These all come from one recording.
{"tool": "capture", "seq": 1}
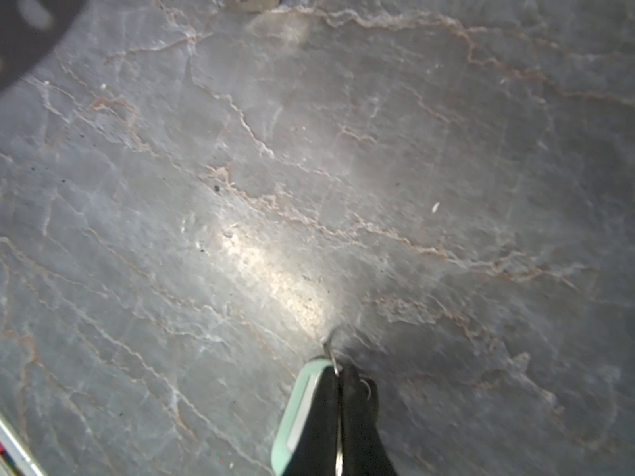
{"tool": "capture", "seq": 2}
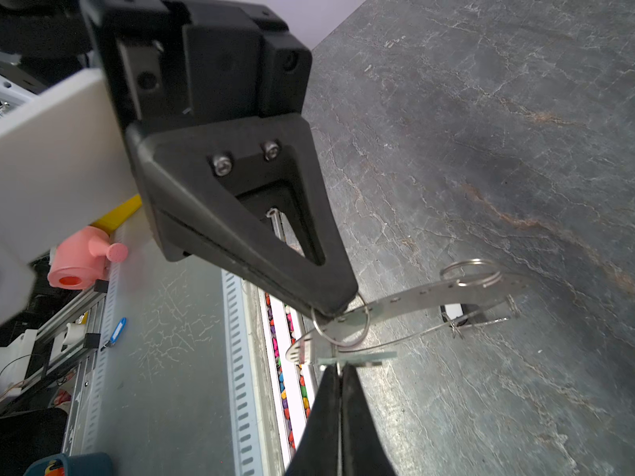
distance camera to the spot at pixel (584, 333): 7.8 inches.
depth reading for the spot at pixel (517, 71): 11.4 inches.
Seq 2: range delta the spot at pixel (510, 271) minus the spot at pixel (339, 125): -7.6 inches.
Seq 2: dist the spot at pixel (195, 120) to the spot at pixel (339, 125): 14.2 inches.
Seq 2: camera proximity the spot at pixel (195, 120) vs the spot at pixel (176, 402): The spot at pixel (195, 120).
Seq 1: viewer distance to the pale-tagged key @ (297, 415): 2.8 inches.
